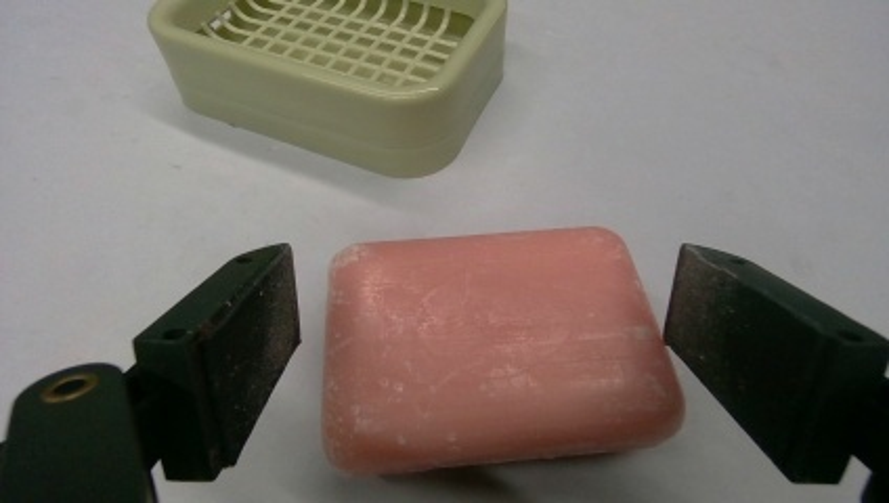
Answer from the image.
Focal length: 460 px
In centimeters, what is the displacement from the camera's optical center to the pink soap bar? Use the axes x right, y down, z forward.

[1.1, 2.3, 9.4]

